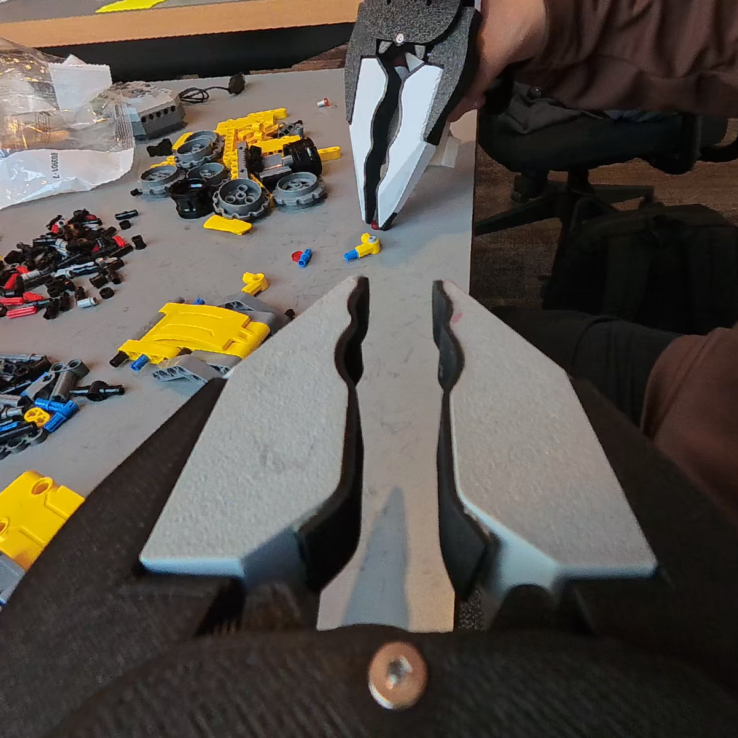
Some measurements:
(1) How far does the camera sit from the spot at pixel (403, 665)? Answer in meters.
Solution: 0.055
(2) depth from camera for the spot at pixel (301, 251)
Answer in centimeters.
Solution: 32.2
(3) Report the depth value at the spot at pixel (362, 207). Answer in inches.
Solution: 13.2
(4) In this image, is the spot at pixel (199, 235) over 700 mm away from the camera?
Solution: No.
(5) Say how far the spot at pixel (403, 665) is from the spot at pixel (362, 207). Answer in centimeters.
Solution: 31.5
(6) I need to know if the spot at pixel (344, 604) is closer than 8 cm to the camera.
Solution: No.
